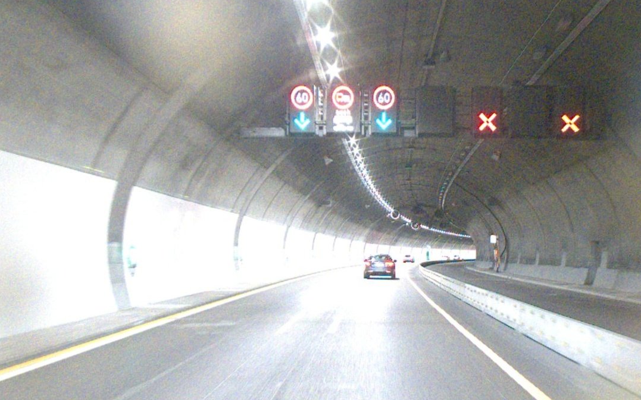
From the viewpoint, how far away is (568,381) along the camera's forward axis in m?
11.2

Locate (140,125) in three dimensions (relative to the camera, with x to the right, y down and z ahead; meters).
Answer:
(-4.18, -1.64, 22.87)

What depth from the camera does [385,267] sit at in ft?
180

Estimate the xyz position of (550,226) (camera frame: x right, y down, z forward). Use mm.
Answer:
(13792, 1507, 56844)

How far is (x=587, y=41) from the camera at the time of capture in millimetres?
27353

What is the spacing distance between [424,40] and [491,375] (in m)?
21.2

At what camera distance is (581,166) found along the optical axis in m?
41.5

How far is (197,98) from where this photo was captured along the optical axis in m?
25.6

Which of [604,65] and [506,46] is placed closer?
[604,65]

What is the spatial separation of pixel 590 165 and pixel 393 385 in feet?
103

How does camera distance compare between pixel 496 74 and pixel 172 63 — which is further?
pixel 496 74

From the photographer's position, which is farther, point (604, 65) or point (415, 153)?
point (415, 153)

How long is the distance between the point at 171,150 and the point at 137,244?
8.65 ft

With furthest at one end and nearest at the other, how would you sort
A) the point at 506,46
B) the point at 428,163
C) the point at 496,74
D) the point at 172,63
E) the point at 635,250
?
1. the point at 428,163
2. the point at 635,250
3. the point at 496,74
4. the point at 506,46
5. the point at 172,63

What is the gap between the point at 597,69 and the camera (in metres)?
29.2

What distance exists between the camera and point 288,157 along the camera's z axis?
45578 millimetres

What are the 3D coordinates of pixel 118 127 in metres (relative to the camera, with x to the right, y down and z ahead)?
(-4.41, -1.51, 21.55)

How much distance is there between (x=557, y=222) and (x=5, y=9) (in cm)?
4435

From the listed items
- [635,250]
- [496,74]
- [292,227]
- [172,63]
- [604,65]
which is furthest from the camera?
[292,227]

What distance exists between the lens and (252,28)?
23.6 m

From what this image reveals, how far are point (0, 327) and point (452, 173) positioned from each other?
61.8m

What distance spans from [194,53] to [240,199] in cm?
2018

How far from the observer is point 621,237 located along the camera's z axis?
132ft
